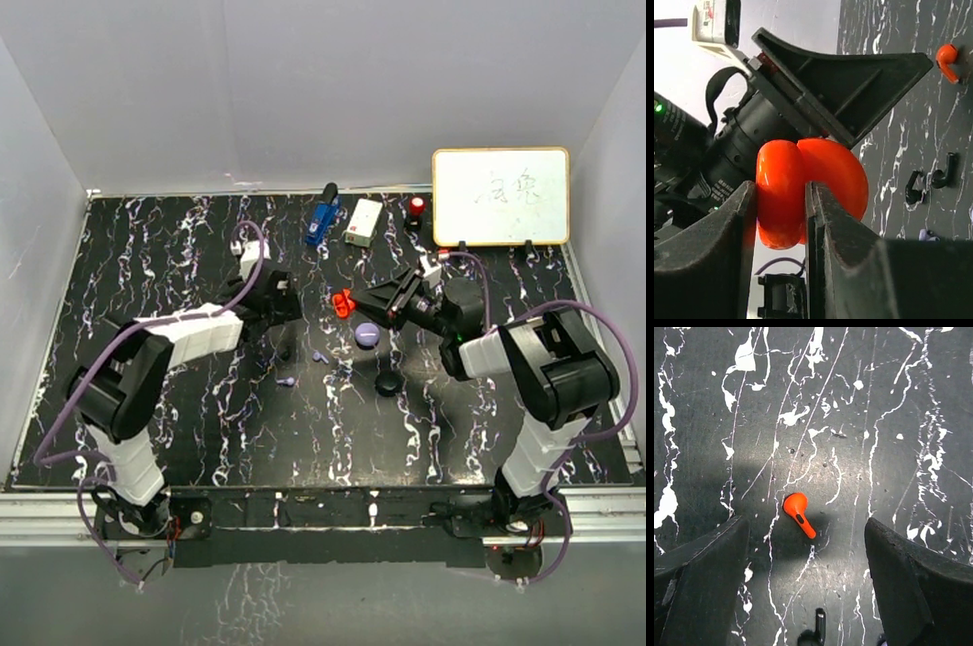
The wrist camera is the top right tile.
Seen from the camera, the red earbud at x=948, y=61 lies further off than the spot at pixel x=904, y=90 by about 3.8 centimeters.
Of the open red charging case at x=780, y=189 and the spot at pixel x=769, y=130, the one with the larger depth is the spot at pixel x=769, y=130.
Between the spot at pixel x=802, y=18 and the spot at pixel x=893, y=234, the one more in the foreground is the spot at pixel x=893, y=234.
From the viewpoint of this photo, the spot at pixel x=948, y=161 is 28.7 centimeters away.
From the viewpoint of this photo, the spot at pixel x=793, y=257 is 89.6 centimeters away.
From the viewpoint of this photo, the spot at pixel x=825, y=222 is 9.8 centimeters away.
